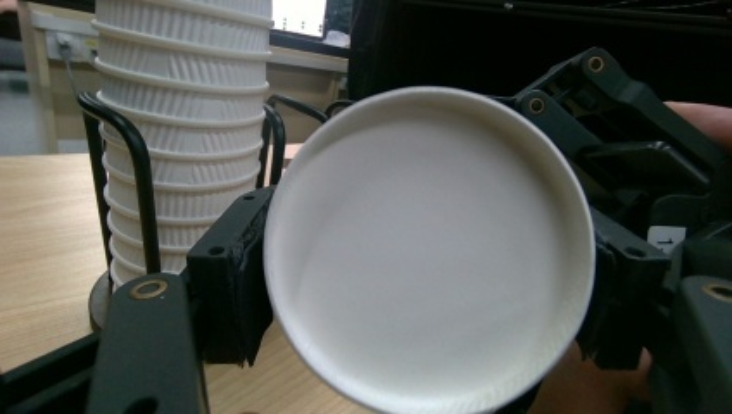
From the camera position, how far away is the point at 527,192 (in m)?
0.080

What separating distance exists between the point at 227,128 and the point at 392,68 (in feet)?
4.575

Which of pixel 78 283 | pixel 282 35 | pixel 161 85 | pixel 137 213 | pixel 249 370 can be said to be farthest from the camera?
pixel 282 35

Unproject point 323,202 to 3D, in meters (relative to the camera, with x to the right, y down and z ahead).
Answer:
(-0.009, -0.001, 0.082)

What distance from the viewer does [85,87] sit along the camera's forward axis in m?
1.252

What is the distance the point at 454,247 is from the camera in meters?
0.080

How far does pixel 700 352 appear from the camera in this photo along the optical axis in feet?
0.186

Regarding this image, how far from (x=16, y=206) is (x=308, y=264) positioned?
35.0 centimetres

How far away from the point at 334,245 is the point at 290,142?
1.991 meters

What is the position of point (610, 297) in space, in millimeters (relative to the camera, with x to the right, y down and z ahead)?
(50, 18, 76)

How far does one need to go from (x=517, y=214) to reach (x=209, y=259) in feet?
0.208

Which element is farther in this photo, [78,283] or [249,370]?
[78,283]

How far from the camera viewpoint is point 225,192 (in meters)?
0.192

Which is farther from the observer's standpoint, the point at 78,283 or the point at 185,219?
the point at 78,283

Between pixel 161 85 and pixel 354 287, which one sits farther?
pixel 161 85

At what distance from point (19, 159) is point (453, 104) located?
1.560ft

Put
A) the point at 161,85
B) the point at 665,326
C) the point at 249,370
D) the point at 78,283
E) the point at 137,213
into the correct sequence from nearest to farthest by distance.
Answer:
the point at 665,326
the point at 161,85
the point at 137,213
the point at 249,370
the point at 78,283

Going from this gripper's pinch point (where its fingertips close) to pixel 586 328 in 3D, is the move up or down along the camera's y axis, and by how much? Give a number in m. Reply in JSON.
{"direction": "down", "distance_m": 0.019}

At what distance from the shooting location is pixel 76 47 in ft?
3.888

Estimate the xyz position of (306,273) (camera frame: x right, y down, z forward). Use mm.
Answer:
(-13, 14, 80)

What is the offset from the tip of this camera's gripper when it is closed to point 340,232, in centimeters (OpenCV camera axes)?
(-1.5, -0.2, -3.2)

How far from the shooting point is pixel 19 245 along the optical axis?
0.855 feet

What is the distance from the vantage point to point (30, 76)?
1278 millimetres

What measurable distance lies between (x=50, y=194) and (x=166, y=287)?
14.03 inches

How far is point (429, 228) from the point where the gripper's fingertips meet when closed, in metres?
0.033

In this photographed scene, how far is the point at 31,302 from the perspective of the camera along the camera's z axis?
21.8 centimetres

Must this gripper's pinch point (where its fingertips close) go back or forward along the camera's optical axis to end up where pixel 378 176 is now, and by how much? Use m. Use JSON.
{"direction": "back", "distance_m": 0.032}
